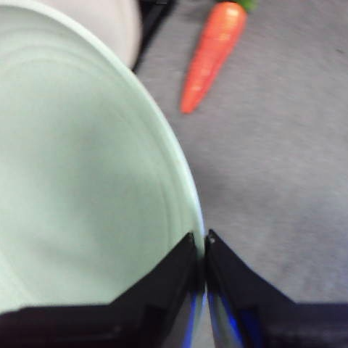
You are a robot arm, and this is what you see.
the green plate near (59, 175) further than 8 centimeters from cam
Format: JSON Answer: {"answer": true}
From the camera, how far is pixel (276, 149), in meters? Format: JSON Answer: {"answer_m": 0.373}
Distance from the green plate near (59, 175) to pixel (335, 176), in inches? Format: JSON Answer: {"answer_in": 11.6}
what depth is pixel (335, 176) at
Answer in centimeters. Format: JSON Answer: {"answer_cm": 34.9}
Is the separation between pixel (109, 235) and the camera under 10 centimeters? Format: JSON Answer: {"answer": false}
